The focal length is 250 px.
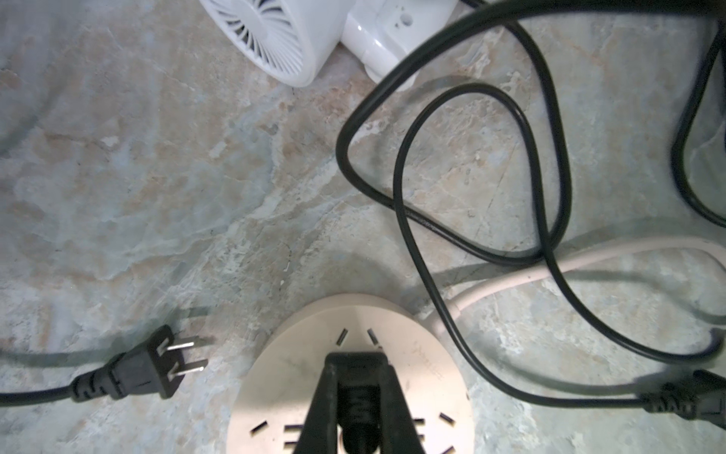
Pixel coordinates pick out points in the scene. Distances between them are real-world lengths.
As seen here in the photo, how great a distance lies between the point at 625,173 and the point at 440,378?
0.542 ft

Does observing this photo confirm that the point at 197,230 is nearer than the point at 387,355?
No

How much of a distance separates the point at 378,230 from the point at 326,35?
8.5 centimetres

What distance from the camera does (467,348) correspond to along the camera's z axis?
0.440ft

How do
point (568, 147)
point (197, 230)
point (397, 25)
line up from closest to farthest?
point (397, 25), point (197, 230), point (568, 147)

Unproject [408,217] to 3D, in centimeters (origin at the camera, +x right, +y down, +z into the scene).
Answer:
(2.8, -0.7, 14.1)

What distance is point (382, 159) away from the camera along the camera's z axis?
0.14 m

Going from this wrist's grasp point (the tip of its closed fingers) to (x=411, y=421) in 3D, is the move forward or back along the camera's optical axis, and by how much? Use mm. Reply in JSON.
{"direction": "back", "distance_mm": 29}

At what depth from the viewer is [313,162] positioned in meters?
0.14

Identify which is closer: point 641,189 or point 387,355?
point 387,355

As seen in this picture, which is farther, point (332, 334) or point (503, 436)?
point (503, 436)

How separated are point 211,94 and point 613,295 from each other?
253 millimetres

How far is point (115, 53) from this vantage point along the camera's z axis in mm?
129

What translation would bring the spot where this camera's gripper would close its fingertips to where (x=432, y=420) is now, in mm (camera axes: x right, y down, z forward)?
(33, 27, 16)

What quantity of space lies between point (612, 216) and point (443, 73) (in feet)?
0.43

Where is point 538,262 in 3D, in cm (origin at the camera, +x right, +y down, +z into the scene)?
(10.4, 1.7, 14.7)

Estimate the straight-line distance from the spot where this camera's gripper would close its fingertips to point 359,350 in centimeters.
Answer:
1.4

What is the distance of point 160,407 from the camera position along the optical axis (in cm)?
12.6

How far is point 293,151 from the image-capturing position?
0.14 meters

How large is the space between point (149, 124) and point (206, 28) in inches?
2.21

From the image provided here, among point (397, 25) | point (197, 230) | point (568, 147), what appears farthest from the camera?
point (568, 147)

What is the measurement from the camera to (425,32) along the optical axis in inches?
4.37

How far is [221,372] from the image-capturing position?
0.425 feet

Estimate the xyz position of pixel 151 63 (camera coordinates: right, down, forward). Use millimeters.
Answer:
(-107, -81, 131)

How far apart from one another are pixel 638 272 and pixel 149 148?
0.29 metres

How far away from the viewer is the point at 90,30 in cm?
12.9

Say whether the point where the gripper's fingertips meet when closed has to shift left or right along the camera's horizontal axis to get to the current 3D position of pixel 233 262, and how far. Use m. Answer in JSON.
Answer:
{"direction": "left", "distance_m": 0.065}
